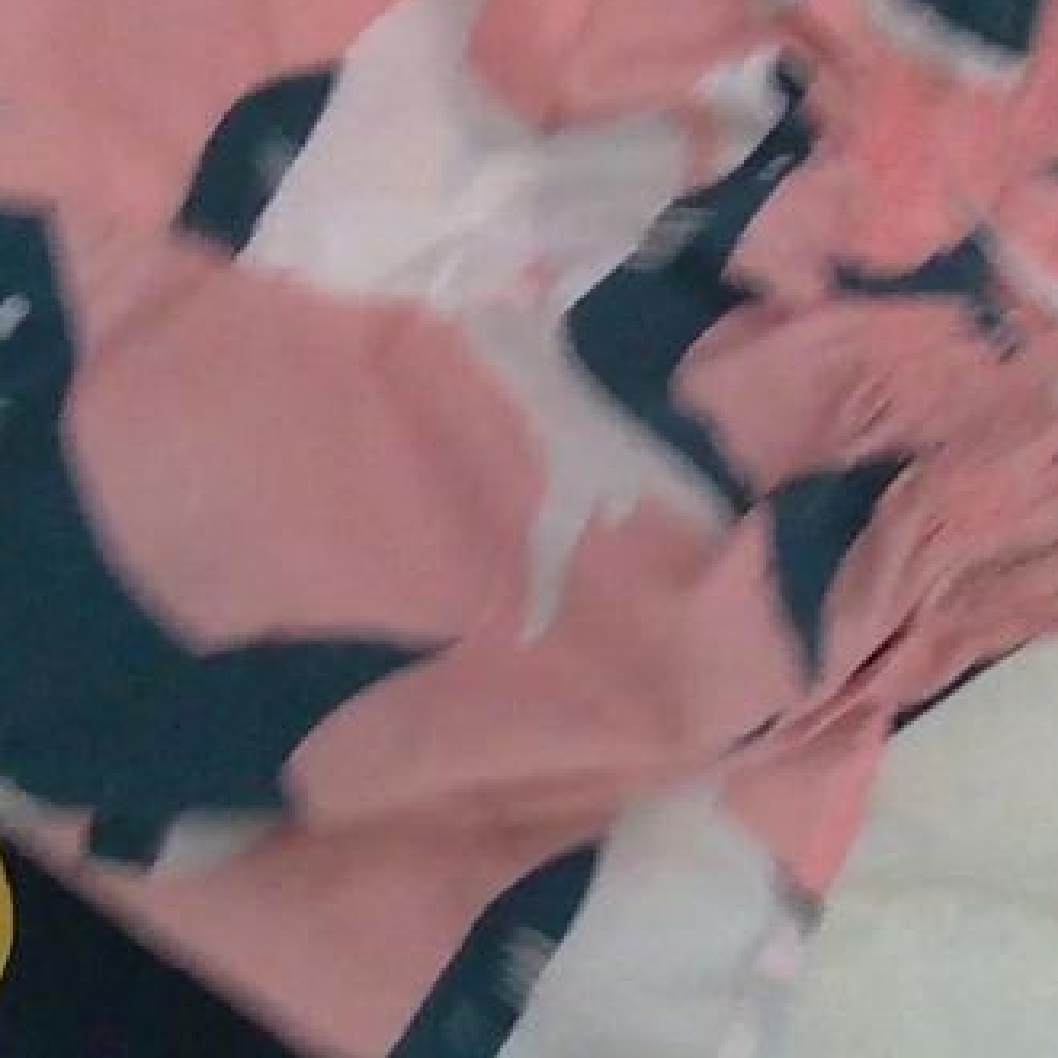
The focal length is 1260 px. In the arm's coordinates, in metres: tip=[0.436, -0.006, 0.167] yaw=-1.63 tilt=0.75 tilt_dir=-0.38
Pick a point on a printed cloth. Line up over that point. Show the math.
Printed cloth: pixel (424, 229)
Where the gripper would land: (449, 801)
Offset right in the picture ≈ -0.003 m
Offset up in the picture ≈ 0.094 m
Picture right, in the arm's axes = (cos(yaw), sin(yaw)) = (cos(-1.63), sin(-1.63)) = (-0.059, -0.998)
Picture up, in the arm's axes = (-sin(yaw), cos(yaw)) = (0.998, -0.059)
Move = offset right * picture right + offset up * picture up = -0.003 * (-0.059, -0.998) + 0.094 * (0.998, -0.059) = (0.094, -0.003) m
New position = tip + move = (0.436, -0.006) + (0.094, -0.003) = (0.530, -0.009) m
Length of the move = sqrt(0.094^2 + (-0.003)^2) = 0.094 m
Lined up to begin with (within 0.02 m)? 0.094 >= 0.02, so no
